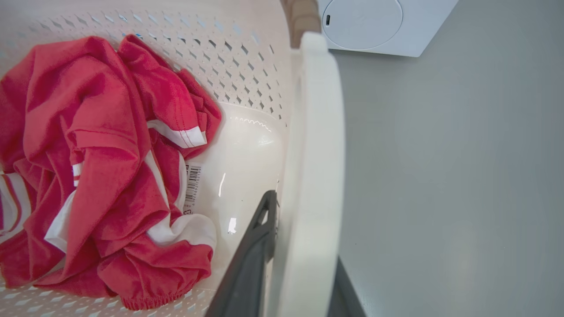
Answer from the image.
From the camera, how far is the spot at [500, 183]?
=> roughly 173 mm
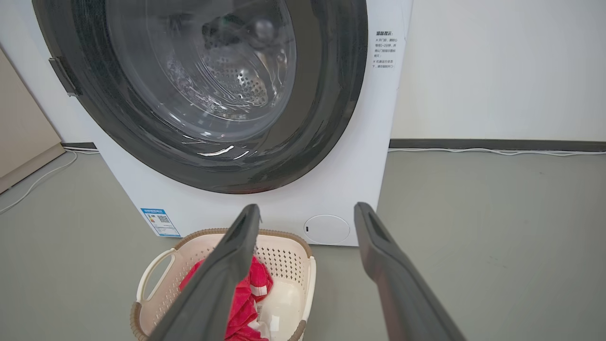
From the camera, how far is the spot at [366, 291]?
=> roughly 548 mm
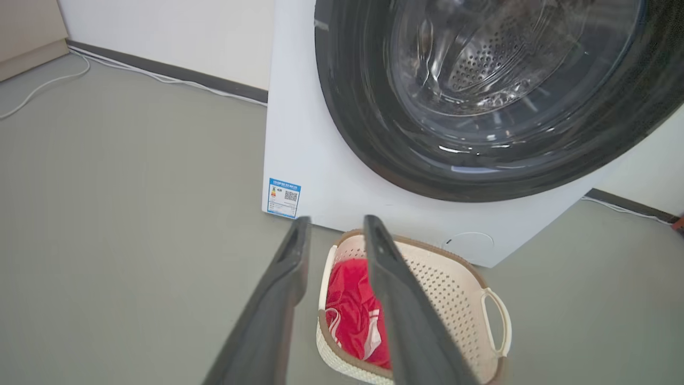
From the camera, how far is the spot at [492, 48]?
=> roughly 398 mm
